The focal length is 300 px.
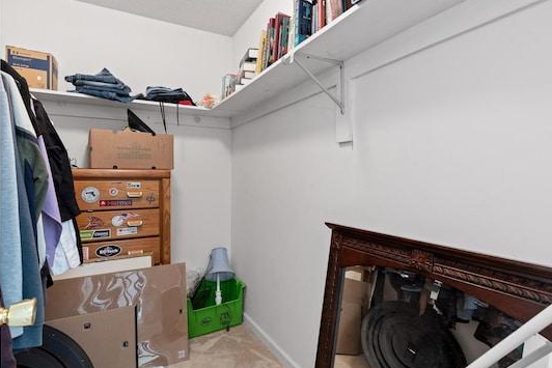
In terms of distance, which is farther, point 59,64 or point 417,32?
point 59,64

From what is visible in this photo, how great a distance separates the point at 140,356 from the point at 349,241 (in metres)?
1.59

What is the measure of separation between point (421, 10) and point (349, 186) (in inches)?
31.0

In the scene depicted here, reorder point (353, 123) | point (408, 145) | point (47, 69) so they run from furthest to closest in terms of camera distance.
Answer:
point (47, 69) → point (353, 123) → point (408, 145)

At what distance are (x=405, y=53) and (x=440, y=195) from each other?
58cm

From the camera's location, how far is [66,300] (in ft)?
5.92

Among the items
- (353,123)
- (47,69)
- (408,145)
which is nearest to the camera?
(408,145)

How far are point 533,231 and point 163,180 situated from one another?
2.06 meters

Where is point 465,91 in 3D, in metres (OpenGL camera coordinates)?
(0.65, 0.32, -1.03)

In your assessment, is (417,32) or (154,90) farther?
(154,90)

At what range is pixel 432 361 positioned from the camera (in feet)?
3.51

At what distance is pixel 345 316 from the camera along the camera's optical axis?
1408 mm

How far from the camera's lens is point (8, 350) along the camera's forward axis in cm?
65

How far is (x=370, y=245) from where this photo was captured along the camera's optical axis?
1.32 metres

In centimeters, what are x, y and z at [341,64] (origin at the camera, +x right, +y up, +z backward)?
(34, 62, -153)

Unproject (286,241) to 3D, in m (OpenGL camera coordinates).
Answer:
(0.07, -0.39, -2.03)

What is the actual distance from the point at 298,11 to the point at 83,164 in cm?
194

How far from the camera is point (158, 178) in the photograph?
2178 millimetres

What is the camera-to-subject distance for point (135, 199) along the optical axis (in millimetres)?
2085

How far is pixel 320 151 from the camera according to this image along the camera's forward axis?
171cm

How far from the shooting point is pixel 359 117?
1455mm

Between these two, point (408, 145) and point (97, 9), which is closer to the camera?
point (408, 145)

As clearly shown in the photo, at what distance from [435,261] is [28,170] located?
1428 mm
